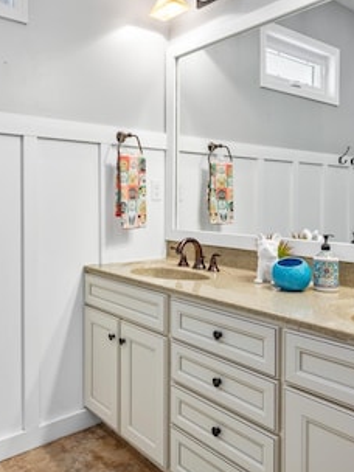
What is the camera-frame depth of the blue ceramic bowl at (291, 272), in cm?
166.3
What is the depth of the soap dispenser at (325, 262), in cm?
168.8
